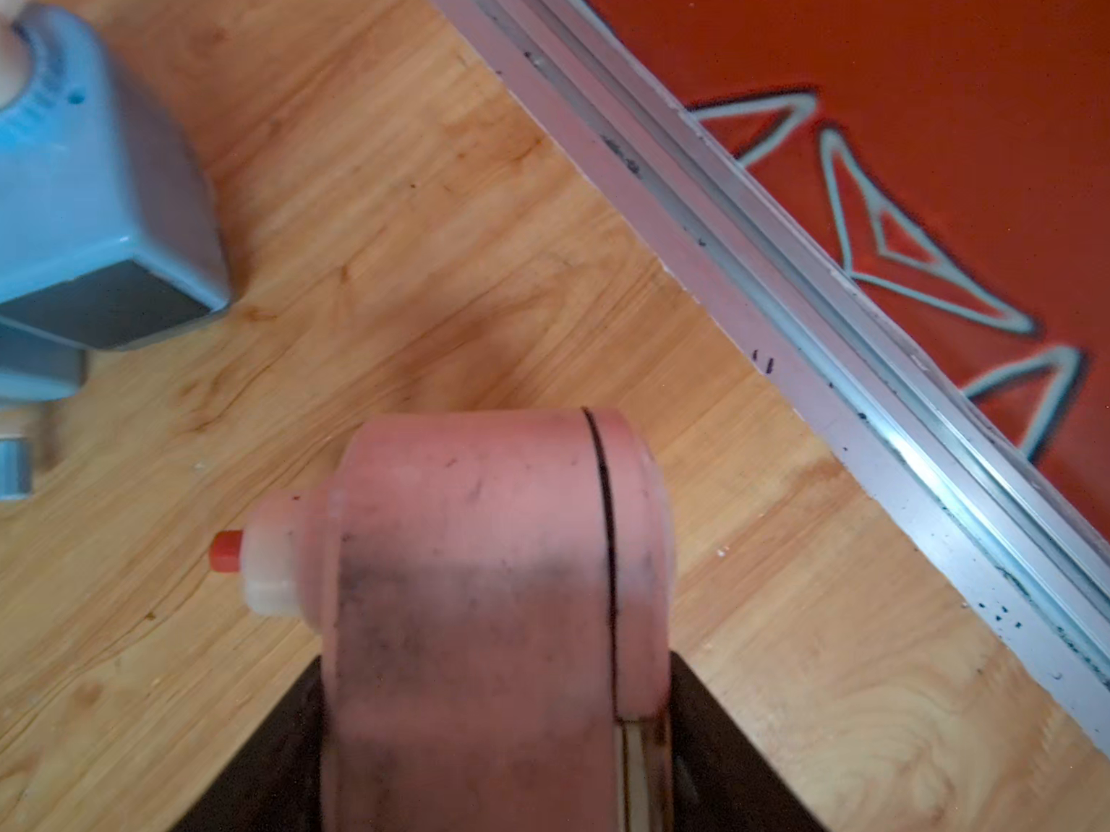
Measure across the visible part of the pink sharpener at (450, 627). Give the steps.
True size ≈ 5.2 cm
Edge pixels: (314, 627), (668, 627)
Apparent size = 668 − 314 = 354 px
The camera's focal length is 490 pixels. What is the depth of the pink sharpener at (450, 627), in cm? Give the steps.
Depth = focal length × true size / apparent size = 490 × 5.2 / 354 = 7.2 cm
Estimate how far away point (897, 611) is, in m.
0.172
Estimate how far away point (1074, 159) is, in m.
0.161
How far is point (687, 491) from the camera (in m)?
0.181
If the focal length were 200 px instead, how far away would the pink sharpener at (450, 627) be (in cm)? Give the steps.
Depth = focal length × true size / apparent size = 200 × 5.2 / 354 = 2.9 cm
